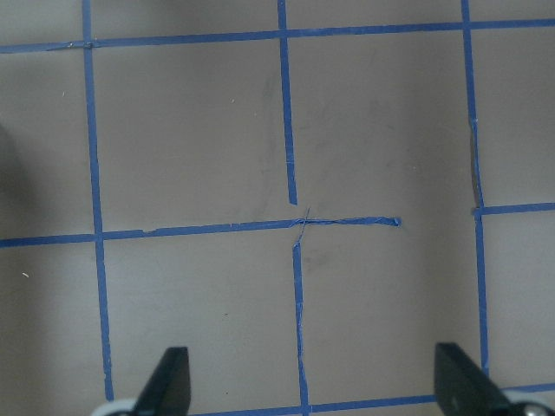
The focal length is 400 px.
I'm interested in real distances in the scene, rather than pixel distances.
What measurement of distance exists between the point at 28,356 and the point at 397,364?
1.531 feet

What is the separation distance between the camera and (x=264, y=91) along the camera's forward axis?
503 mm

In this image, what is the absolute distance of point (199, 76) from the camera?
1.638ft

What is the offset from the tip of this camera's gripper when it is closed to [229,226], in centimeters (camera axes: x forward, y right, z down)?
(34.6, -7.4, -3.6)

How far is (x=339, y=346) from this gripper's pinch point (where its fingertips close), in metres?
0.380

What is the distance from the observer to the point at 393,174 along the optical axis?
513mm

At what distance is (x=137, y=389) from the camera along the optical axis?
506mm

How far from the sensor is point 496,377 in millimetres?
527

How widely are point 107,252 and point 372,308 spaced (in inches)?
13.45

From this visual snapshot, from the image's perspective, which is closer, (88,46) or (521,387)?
(88,46)

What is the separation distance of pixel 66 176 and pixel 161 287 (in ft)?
0.591

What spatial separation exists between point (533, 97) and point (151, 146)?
49.3 centimetres

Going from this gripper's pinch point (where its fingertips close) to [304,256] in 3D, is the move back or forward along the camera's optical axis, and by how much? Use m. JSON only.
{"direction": "forward", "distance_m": 0.351}

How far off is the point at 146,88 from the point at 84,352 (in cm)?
33.7

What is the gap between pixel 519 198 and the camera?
0.521 metres

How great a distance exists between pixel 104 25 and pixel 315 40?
26.0 centimetres

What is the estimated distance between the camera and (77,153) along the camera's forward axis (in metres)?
0.495

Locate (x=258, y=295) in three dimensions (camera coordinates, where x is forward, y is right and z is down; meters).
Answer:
(0.510, -0.025, 0.108)

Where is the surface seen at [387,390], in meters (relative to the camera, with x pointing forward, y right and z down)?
(0.520, 0.141, 0.234)

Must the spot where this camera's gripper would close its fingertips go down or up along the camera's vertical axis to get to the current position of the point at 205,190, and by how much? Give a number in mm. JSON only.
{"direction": "up", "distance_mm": 82}

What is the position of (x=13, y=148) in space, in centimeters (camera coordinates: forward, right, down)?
(49.1, -32.4, -7.5)

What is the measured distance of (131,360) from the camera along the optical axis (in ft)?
1.655

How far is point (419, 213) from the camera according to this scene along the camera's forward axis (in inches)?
20.33

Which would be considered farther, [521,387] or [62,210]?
[521,387]
